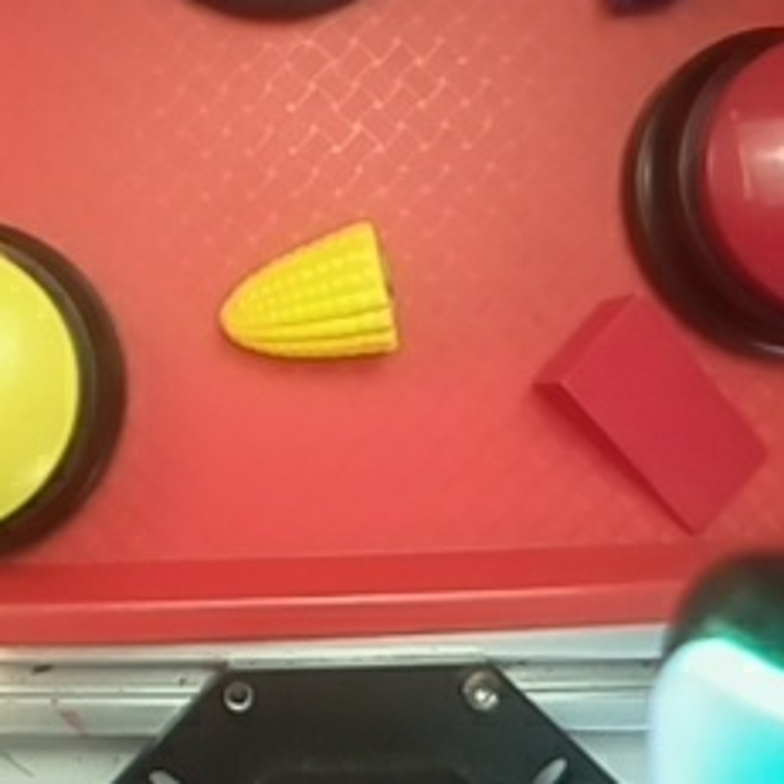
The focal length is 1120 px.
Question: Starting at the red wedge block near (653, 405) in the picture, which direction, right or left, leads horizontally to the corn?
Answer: left

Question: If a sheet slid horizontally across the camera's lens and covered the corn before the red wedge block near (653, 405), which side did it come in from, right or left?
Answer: left

